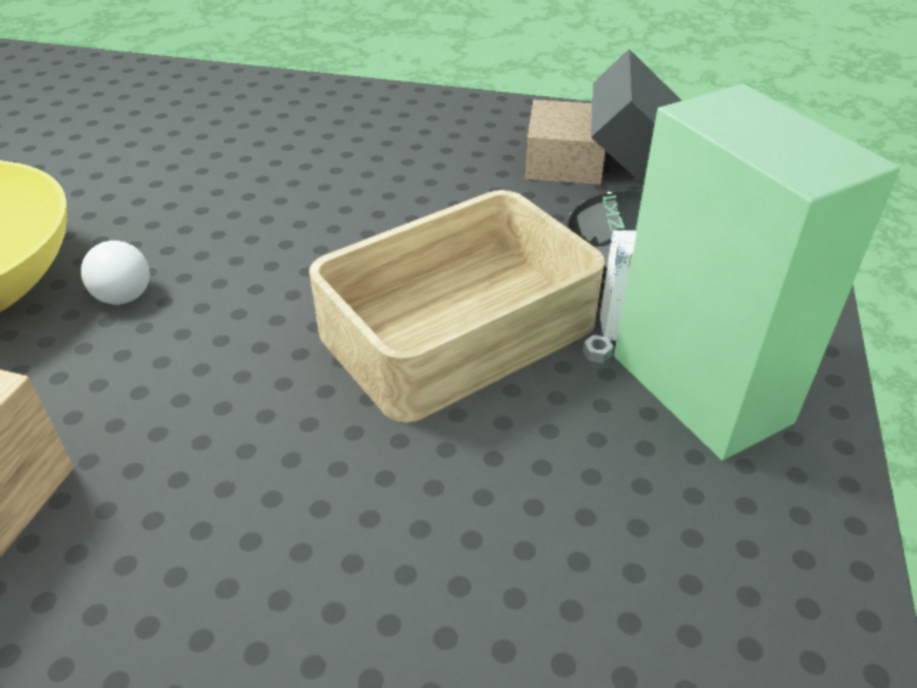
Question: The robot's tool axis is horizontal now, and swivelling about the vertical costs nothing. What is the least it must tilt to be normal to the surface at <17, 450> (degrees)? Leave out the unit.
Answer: 0

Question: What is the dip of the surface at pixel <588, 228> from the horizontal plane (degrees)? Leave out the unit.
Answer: 53

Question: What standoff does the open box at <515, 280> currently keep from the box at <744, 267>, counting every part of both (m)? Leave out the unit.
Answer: 0.026

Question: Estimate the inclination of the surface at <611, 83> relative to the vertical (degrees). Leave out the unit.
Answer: 40

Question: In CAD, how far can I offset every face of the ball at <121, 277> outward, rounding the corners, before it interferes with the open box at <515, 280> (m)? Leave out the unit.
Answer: 0.124

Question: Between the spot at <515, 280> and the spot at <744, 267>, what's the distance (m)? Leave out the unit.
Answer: 0.208

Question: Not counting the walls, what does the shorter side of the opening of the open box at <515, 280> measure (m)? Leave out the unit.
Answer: 0.102

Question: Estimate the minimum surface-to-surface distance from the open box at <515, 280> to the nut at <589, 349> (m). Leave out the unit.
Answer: 0.009

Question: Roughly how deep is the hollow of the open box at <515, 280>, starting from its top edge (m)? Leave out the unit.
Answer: 0.047

